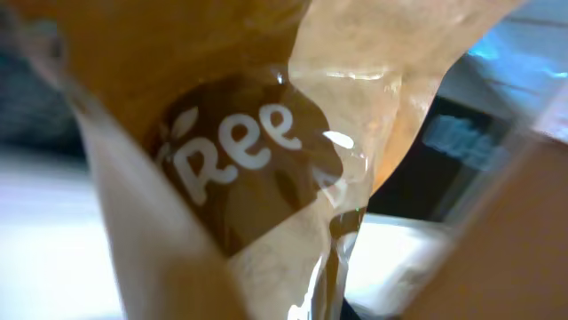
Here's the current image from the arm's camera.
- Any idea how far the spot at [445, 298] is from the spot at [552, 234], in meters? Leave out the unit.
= 0.390
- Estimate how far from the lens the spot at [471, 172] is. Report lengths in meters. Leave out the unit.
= 0.946
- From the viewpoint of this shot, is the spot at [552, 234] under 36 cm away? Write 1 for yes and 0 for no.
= 0
